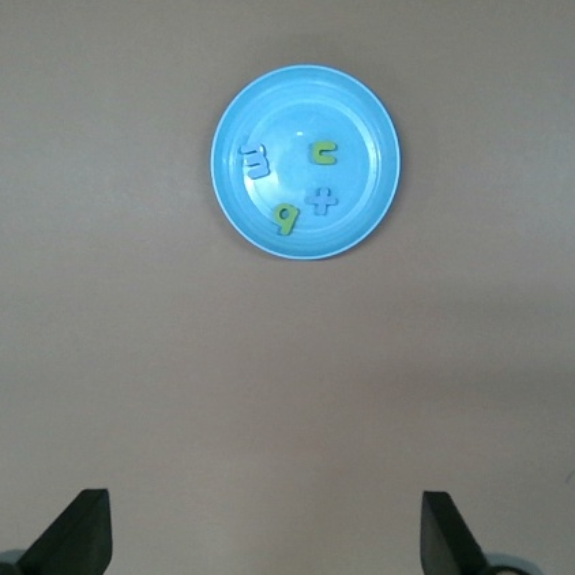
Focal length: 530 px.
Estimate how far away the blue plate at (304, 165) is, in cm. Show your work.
True size ≈ 19.8 cm
Edges: (305, 66), (305, 258)
Size in pixels = 258 - 66 = 192 px
Depth = focal length * true size / size in pixels = 530 * 19.8 / 192 = 54.7 cm
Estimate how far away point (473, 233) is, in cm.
58.5
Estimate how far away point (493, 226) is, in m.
0.583
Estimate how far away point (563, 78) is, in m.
0.554
